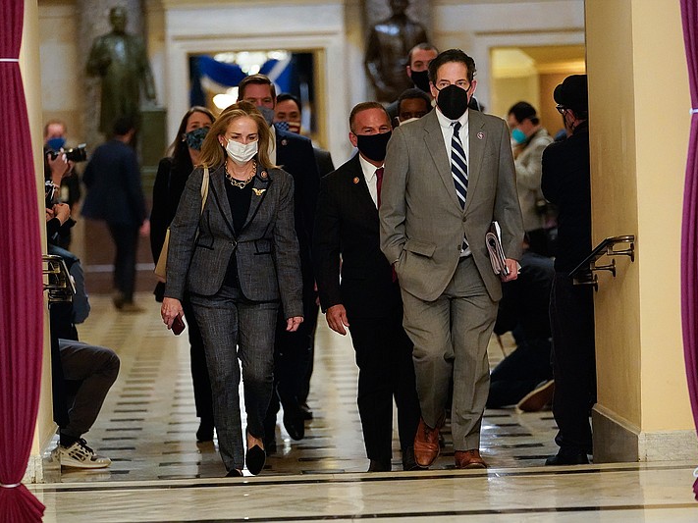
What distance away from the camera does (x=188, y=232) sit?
10584 mm

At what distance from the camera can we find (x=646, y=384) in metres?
9.86

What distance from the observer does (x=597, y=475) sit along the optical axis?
947cm

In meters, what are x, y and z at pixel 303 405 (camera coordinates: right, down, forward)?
(-0.28, 0.88, 14.77)

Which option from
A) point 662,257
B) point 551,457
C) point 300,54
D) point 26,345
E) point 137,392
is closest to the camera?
point 26,345

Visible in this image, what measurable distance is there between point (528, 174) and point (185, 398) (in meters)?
3.24

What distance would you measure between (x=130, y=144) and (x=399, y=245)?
19881 mm

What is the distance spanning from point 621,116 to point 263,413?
7.08ft

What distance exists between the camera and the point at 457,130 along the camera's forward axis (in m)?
10.2

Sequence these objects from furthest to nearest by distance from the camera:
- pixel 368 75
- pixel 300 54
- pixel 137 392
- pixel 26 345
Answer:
pixel 300 54
pixel 368 75
pixel 137 392
pixel 26 345

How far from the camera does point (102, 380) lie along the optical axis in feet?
39.8

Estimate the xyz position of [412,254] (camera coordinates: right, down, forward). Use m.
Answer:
(0.27, -0.03, 10.18)

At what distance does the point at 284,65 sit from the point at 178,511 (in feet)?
105

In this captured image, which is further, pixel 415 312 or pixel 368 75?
pixel 368 75

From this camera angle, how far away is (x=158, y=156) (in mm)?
30167

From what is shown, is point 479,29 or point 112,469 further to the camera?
point 479,29

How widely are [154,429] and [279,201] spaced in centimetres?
393

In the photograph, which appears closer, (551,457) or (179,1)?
(551,457)

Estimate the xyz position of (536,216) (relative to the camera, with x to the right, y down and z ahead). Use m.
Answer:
(1.36, -0.33, 17.52)

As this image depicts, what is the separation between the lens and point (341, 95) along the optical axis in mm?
30797

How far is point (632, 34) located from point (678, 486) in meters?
1.88

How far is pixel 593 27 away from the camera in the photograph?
10.9 meters

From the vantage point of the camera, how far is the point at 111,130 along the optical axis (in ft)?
97.5
